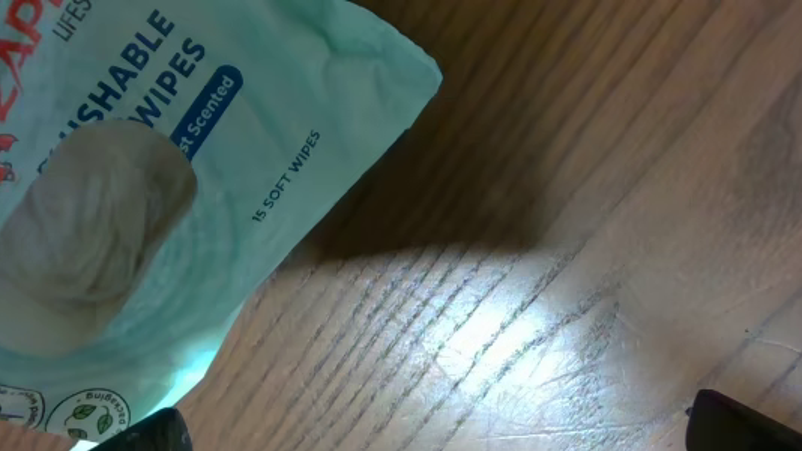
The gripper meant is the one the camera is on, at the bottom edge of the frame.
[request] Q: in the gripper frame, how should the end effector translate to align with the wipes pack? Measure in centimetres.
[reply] Left 2.8 cm, up 6.4 cm
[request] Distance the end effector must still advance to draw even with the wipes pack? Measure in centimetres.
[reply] 2.6 cm
